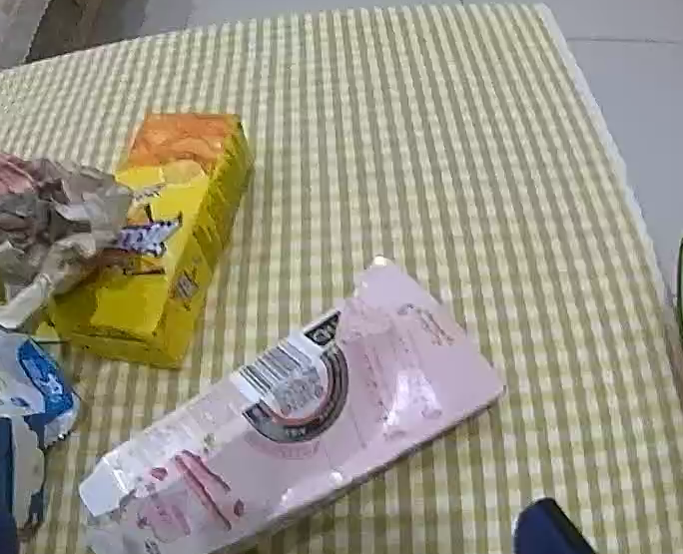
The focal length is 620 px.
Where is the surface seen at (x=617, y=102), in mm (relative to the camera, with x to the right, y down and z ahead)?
(502, -320, 1003)

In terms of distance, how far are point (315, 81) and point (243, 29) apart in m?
0.090

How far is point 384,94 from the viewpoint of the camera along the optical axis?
1.200 ft

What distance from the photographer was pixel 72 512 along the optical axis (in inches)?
9.26

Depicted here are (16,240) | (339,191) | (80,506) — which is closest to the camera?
(16,240)

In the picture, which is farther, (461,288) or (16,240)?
(461,288)

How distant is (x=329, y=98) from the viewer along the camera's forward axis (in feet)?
1.206

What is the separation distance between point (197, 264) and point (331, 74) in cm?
17.1

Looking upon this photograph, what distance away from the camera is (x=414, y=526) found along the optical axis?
0.226 metres

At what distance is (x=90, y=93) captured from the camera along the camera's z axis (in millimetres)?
400

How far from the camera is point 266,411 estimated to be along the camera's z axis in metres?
0.200

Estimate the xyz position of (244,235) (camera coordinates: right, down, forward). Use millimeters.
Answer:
(-50, -22, 313)

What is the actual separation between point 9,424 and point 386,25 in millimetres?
347

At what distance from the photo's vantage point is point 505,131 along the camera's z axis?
0.343 m

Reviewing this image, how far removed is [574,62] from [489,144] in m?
0.109

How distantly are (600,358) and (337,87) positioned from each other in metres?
0.224

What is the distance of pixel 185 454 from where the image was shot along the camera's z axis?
18.5 centimetres

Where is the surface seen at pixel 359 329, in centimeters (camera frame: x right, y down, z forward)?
(0.7, 2.0, 23.1)

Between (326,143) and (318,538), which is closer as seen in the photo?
(318,538)

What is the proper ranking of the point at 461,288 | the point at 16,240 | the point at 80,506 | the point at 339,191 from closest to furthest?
the point at 16,240 → the point at 80,506 → the point at 461,288 → the point at 339,191

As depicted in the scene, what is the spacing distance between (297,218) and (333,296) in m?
0.054

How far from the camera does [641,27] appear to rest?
113.5 cm
